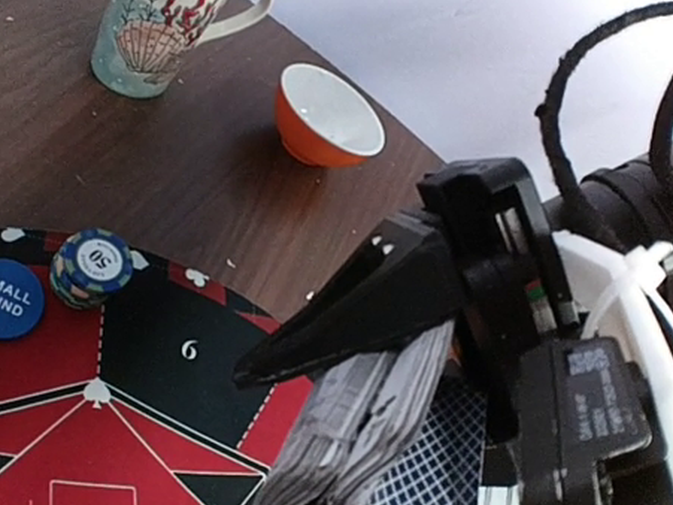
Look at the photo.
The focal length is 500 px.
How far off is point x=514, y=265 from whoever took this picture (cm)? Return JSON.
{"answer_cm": 12.5}
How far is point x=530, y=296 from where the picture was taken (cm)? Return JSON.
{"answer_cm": 12.6}
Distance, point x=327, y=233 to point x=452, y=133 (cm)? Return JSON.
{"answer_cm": 35.1}
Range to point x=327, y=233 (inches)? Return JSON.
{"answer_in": 17.4}
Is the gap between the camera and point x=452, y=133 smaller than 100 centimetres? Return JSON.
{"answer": true}
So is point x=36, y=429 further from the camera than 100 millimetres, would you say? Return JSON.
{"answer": true}
